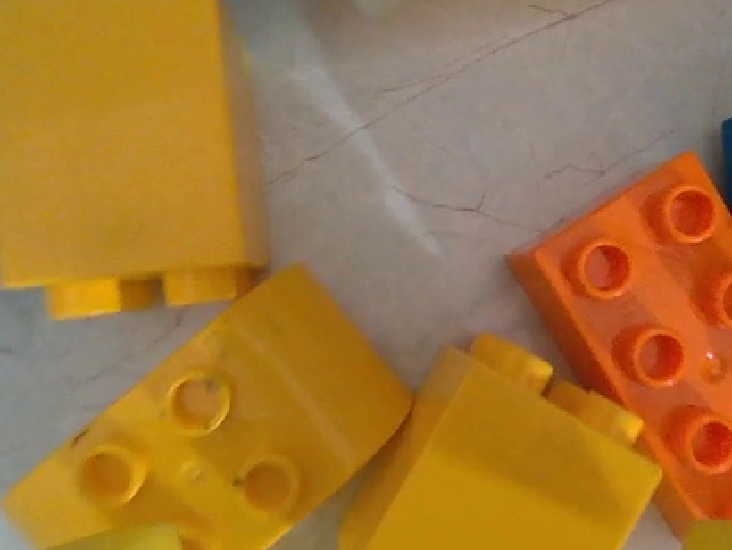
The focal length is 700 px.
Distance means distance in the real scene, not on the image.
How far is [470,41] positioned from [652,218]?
47 mm

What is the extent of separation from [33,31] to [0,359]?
5.8cm

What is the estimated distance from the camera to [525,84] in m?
0.126

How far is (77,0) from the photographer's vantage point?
94 mm

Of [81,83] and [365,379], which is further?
[365,379]

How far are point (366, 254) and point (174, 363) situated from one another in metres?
0.039

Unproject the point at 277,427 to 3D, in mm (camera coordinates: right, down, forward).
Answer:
(-13, 23, 106)

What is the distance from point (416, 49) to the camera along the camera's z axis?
12.6 cm

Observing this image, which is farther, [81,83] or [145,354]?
[145,354]

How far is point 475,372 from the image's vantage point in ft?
0.312

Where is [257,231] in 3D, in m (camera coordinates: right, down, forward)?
(-0.016, -0.007, 0.111)

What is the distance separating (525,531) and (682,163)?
0.062 m

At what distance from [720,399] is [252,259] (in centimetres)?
7.6

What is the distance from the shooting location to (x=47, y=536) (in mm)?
107

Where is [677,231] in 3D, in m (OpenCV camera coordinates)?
(0.048, -0.007, 0.104)

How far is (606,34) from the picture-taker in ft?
0.416

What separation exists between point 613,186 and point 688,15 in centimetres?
3.6

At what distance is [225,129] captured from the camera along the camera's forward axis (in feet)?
0.309

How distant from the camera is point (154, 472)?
0.344 feet

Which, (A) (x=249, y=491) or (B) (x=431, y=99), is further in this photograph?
(B) (x=431, y=99)

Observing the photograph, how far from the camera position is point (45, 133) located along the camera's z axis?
93 millimetres
